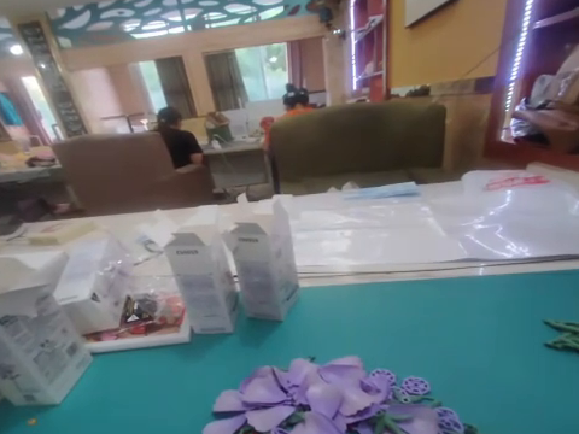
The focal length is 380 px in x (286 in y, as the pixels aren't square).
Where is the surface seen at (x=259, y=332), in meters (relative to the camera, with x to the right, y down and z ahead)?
(-0.042, 0.215, 0.506)

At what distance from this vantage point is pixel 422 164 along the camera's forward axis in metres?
1.70

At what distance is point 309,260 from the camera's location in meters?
0.78

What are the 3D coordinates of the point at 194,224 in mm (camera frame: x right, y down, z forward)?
(-130, 15, 511)

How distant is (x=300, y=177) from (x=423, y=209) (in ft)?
2.69

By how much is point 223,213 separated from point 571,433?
1.532ft

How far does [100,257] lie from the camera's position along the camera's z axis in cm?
57.7

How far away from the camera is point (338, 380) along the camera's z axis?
380 mm

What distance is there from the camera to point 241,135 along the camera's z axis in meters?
4.40

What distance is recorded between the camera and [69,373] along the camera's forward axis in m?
0.42

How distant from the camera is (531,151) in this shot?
52.64 inches

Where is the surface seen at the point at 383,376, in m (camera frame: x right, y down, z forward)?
(0.101, 0.228, 0.392)

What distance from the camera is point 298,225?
97.9cm

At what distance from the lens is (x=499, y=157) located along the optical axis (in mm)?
1514
